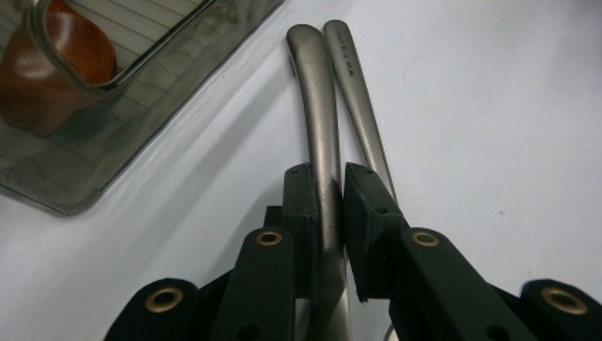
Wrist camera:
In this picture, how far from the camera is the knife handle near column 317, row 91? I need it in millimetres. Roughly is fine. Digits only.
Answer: 119
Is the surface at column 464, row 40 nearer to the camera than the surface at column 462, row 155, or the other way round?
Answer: surface at column 462, row 155
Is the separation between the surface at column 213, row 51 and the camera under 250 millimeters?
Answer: Yes
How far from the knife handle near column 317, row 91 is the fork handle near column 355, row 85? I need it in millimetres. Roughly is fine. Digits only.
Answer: 24
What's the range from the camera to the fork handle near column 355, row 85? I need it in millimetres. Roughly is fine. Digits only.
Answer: 133
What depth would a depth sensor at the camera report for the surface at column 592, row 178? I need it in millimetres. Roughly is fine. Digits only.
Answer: 122
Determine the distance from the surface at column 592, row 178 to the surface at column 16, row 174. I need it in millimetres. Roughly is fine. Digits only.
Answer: 197
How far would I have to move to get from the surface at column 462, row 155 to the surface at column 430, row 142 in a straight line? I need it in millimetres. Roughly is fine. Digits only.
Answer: 13
